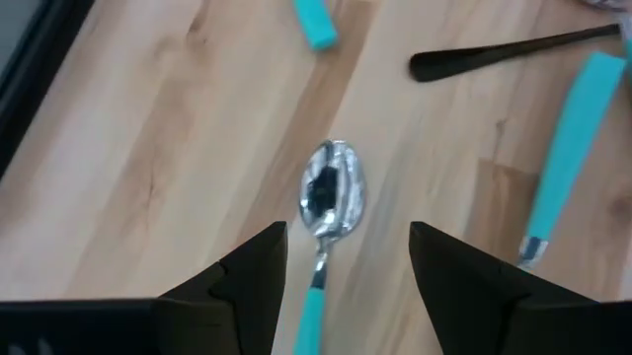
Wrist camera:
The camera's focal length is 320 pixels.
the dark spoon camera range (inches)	7.8
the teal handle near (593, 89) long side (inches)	4.4
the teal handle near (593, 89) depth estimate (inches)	6.7
